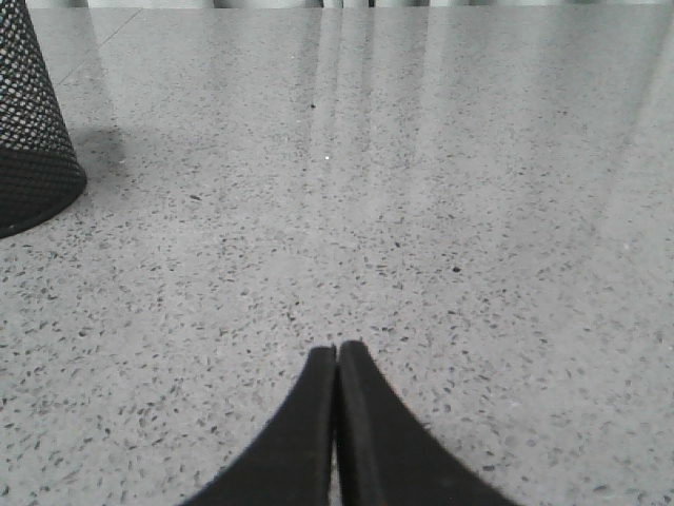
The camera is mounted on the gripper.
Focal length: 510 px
Give me the range from the camera to pixel (487,190). (Unit: cm)
=> 25.4
What is the distance between pixel (531,124) and pixel (333,176), measured point to point? (Unit: cm)
=> 13.4
i need the depth for pixel (333,176)
(Unit: cm)
=> 26.6
How far does pixel (531,124) lie from the point of view of this shot? (Unit: cm)
=> 31.4
What's the straight distance from pixel (118,461) over to pixel (320,334)? (Unit: cm)
=> 7.1
